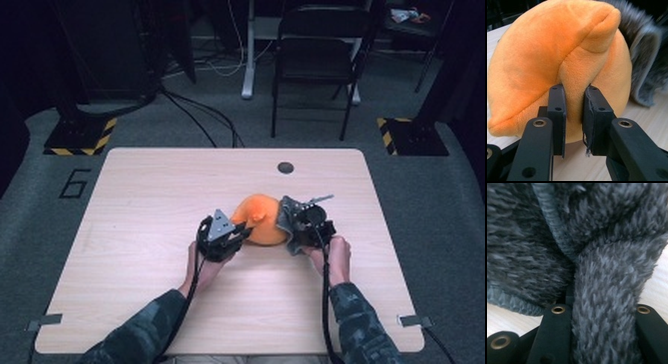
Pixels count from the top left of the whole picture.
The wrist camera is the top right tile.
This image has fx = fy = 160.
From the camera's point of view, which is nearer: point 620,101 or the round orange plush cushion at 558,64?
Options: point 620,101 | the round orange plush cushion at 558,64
the round orange plush cushion at 558,64
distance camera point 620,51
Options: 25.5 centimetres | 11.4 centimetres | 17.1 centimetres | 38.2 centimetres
11.4 centimetres
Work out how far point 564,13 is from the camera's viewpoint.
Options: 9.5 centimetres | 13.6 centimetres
9.5 centimetres
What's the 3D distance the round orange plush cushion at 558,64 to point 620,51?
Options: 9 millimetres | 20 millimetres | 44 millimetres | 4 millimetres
44 millimetres
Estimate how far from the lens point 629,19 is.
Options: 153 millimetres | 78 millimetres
153 millimetres
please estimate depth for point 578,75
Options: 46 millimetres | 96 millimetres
96 millimetres
